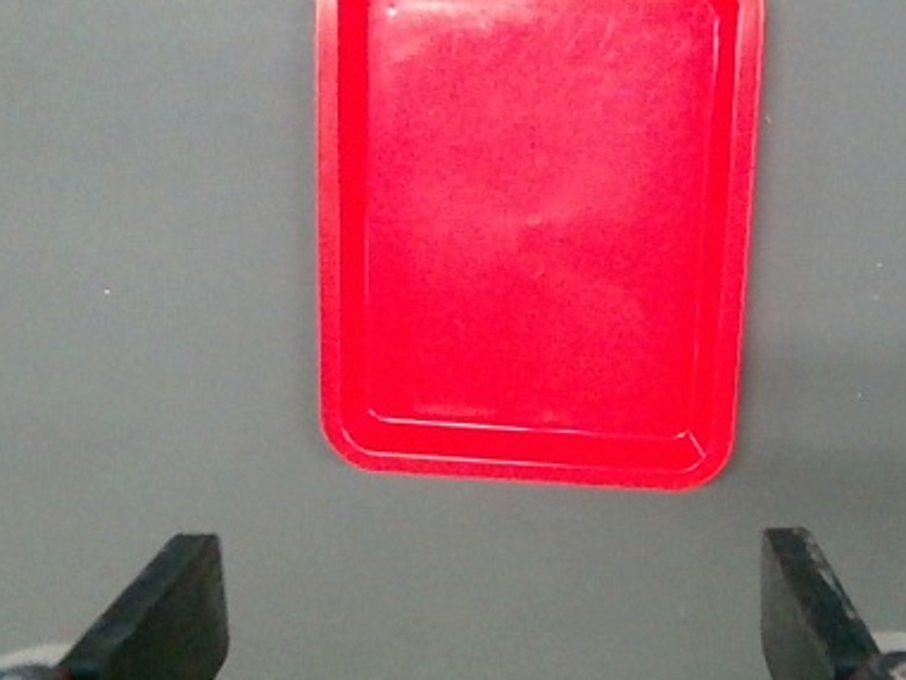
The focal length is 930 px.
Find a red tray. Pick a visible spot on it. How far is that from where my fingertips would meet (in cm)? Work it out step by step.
Where the fingertips would meet: at (496, 591), depth ~ 16.4 cm
Red tray: at (536, 208), depth ~ 58.9 cm
Ahead = object depth - fingertip depth = 58.9 - 16.4 = 42.5 cm
Right of the fingertips ~ -0.1 cm
Down from the fingertips ~ -8.5 cm
Total distance = sqrt(ahead**2 + right**2 + down**2) = sqrt(42.5**2 + (-0.1)**2 + (-8.5)**2) = 43.3 cm
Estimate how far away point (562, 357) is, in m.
0.604
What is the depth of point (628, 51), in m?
0.567
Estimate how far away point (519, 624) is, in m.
0.639
